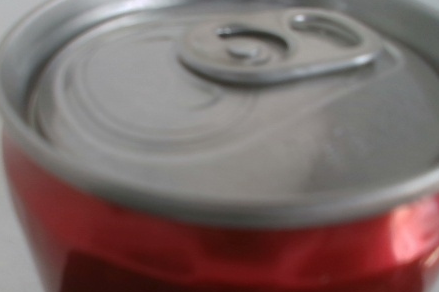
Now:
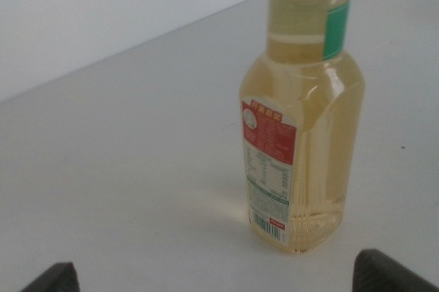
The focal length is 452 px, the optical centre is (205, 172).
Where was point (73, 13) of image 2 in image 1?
out of view
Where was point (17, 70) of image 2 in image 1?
out of view
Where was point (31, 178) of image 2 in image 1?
out of view
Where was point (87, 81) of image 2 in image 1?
out of view
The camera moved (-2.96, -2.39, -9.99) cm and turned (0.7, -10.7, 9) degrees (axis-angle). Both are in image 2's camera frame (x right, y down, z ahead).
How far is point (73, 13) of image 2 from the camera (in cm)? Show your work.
In image 1: out of view, so can't triangulate
Estimated depth ≈ 51.8 cm
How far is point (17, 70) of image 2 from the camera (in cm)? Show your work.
In image 1: out of view, so can't triangulate
Estimated depth ≈ 51.9 cm
